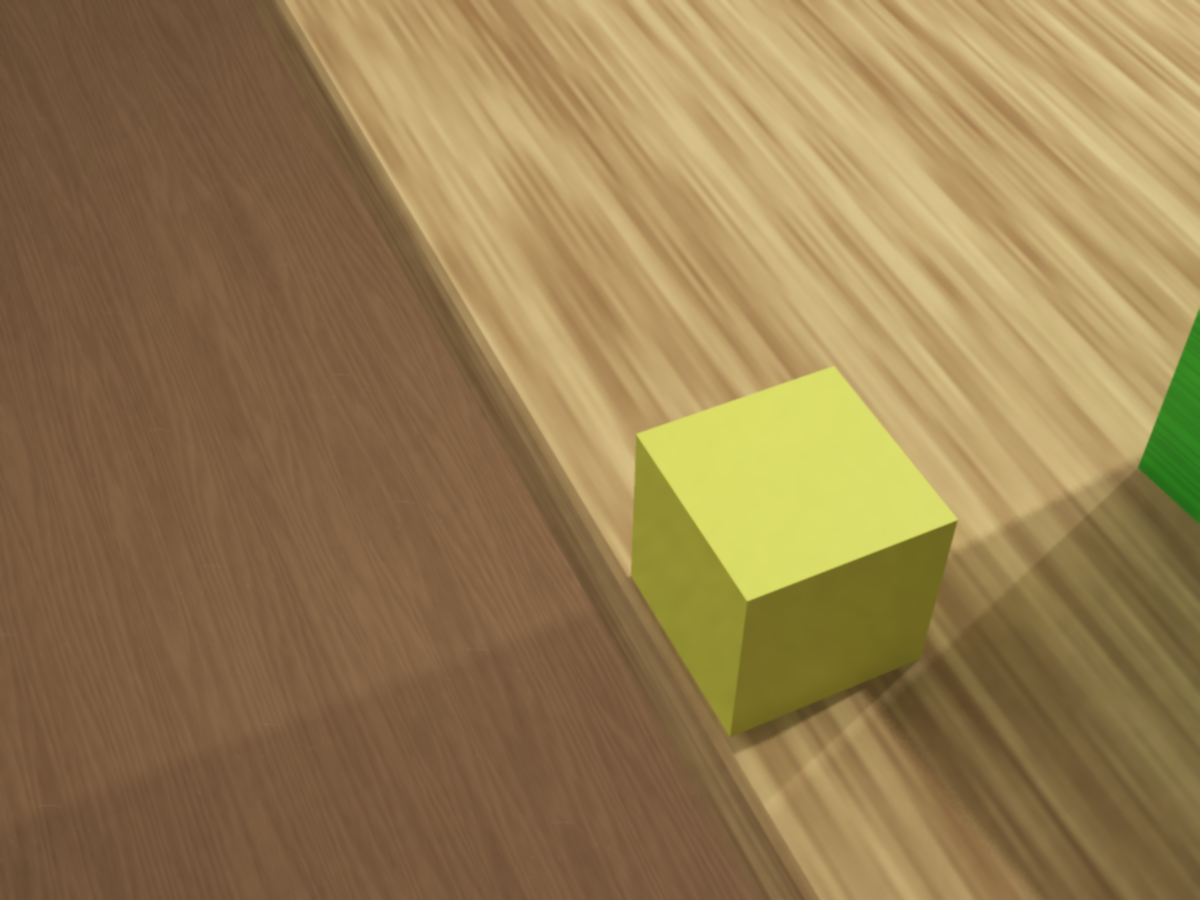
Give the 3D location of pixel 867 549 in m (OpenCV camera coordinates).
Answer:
(0.052, 0.019, 0.315)

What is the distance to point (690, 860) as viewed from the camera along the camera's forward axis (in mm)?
1288

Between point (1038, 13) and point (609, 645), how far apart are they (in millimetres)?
963

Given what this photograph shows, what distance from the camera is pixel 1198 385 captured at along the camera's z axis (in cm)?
36.5

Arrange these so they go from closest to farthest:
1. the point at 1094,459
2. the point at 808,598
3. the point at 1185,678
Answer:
1. the point at 808,598
2. the point at 1185,678
3. the point at 1094,459

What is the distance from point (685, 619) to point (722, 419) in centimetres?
4.4

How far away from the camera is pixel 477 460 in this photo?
1.575 m

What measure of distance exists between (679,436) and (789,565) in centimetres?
3.9

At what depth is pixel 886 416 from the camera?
405mm

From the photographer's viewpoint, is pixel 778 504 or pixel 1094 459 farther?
pixel 1094 459

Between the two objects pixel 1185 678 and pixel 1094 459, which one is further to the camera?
pixel 1094 459

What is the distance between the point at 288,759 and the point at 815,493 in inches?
43.13

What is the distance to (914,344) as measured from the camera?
0.423 m

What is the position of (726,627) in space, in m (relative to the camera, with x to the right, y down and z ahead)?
(0.025, 0.035, 0.322)

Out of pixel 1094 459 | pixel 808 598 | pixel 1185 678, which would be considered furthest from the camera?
pixel 1094 459

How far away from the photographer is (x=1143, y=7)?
532 mm

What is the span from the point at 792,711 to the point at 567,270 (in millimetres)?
151

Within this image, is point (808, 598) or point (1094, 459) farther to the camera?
point (1094, 459)

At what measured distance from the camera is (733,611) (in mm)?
315

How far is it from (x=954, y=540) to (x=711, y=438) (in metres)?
0.078

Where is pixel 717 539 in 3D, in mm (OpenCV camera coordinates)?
(23, 18, 316)

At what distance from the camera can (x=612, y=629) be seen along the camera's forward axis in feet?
1.275

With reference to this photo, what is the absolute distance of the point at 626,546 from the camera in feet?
1.234
